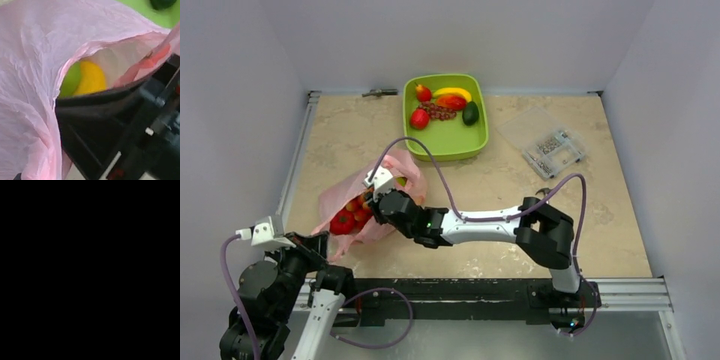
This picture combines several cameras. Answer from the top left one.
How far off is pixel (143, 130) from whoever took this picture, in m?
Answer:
Roughly 0.219 m
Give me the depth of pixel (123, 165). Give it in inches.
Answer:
Roughly 9.4 in
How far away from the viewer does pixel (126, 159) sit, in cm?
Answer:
Roughly 23.5 cm
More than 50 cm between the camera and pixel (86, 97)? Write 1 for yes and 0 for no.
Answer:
0
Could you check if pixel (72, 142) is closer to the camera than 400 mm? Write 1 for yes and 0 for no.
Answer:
1
